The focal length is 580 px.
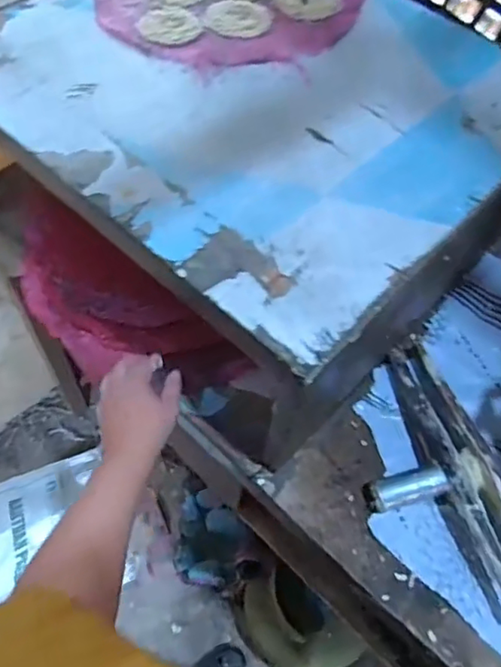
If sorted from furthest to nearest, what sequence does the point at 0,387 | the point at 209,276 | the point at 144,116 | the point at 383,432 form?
the point at 0,387 > the point at 383,432 > the point at 144,116 > the point at 209,276

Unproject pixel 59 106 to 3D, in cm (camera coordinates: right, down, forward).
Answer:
(-20.2, -24.0, 60.7)

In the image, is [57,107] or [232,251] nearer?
[232,251]

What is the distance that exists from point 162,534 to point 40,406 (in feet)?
1.518

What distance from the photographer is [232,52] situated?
672 millimetres

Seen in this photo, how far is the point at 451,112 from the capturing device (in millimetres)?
648

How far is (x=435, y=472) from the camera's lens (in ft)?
2.077

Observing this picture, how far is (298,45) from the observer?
68.9 cm

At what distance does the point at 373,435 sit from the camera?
692mm

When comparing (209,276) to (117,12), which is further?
(117,12)

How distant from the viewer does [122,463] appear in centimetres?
48.7

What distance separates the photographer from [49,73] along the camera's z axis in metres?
0.633

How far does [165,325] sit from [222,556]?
0.697 metres

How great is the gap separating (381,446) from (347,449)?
39mm

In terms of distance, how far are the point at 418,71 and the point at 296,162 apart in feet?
0.751

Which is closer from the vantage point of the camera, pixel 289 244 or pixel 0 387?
pixel 289 244

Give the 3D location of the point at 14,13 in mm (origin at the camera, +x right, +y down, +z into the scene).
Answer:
(-285, -388, 693)

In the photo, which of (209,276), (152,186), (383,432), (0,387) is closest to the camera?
(209,276)

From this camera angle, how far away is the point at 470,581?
616 millimetres

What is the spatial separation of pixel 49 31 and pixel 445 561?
2.441ft

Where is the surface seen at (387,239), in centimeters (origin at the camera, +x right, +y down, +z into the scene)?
(12.7, -8.8, 54.3)

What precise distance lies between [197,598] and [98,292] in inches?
31.66

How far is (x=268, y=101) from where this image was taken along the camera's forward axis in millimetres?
636
